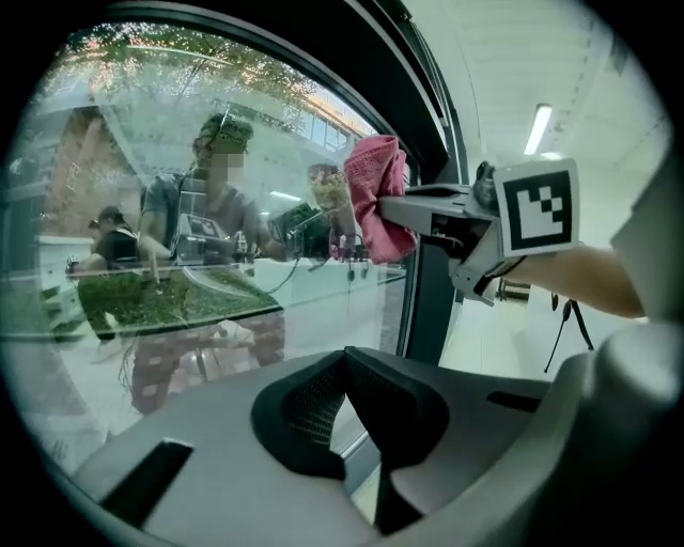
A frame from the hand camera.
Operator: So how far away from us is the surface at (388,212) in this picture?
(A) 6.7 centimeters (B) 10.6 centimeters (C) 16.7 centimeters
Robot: C
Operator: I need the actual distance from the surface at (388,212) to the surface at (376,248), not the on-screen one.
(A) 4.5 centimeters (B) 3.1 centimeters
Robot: A
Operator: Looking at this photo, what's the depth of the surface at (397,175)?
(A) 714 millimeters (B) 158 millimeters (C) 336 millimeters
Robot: B
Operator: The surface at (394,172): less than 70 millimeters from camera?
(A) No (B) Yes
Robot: A
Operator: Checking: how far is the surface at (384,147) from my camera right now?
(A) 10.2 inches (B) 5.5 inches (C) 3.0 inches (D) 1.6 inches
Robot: B
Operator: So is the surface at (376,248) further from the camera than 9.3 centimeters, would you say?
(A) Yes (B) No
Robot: A
